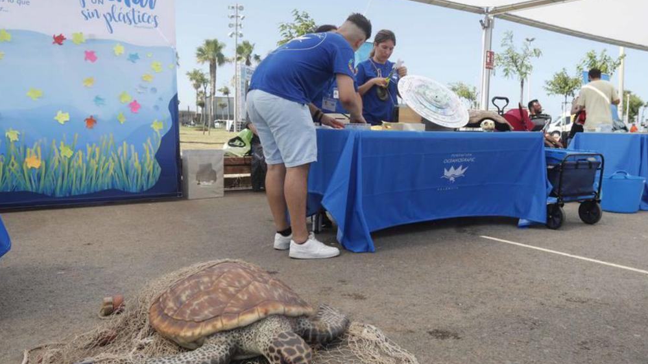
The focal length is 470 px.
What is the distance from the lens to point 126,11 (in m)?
5.93

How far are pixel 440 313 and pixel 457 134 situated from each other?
2.16 meters

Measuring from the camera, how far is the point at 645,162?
6.38 m

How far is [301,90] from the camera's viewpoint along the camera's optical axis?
11.2 ft

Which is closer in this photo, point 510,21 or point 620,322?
point 620,322

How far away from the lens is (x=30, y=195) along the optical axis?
5.51 meters

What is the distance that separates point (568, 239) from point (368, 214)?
196 centimetres

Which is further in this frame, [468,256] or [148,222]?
[148,222]

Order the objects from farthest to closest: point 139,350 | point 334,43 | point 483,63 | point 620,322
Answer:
point 483,63 > point 334,43 > point 620,322 > point 139,350

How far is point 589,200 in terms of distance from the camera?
4881mm

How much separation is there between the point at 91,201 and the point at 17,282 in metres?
3.09

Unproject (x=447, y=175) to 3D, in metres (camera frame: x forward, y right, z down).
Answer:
(4.32, 1.15, -0.06)

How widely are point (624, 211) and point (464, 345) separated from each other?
16.0ft

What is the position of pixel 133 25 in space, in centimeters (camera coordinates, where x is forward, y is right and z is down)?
(598, -238, -196)

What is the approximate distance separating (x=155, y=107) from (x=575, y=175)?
5.08 meters

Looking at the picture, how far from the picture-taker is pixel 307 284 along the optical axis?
290 centimetres

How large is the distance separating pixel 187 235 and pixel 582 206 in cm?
415

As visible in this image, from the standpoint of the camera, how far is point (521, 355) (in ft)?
6.61

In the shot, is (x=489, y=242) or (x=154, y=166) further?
(x=154, y=166)

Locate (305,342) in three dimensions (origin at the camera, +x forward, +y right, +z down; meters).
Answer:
(1.80, -0.07, 0.61)

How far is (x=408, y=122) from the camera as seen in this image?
4.32 m

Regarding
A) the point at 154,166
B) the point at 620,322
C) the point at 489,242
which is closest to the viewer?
the point at 620,322

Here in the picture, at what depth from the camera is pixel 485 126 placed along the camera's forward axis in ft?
15.3
